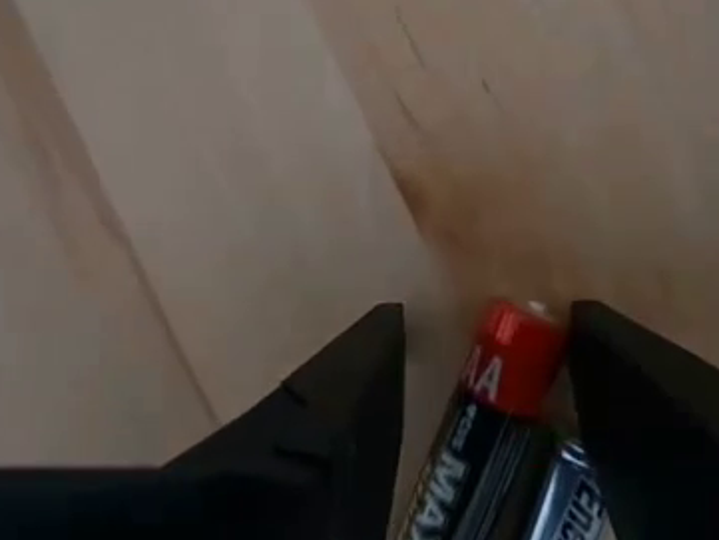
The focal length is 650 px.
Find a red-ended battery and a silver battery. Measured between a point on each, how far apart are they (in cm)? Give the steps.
Red-ended battery: at (490, 433), depth ≈ 9.4 cm
Silver battery: at (566, 525), depth ≈ 9.5 cm
Offset across the image ≈ 1.8 cm
Depth offset = 9.5 - 9.4 = 0.1 cm
Distance = √(offset across the image² + depth offset²) = √(1.8² + 0.1²) = 1.8 cm
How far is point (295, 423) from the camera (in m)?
0.065
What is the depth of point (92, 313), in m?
0.109
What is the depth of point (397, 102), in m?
0.105
